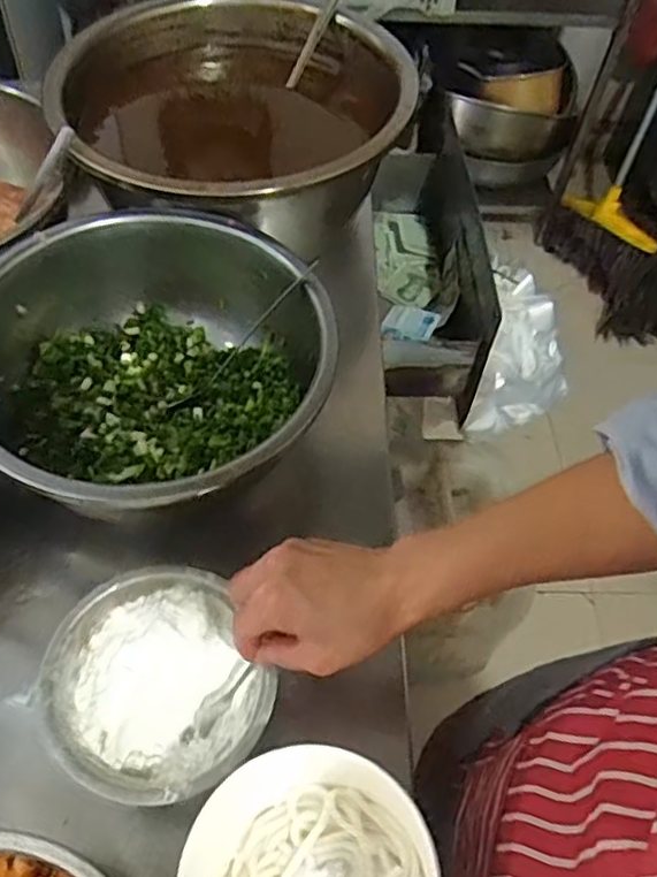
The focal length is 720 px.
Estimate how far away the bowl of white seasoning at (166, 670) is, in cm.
48.2
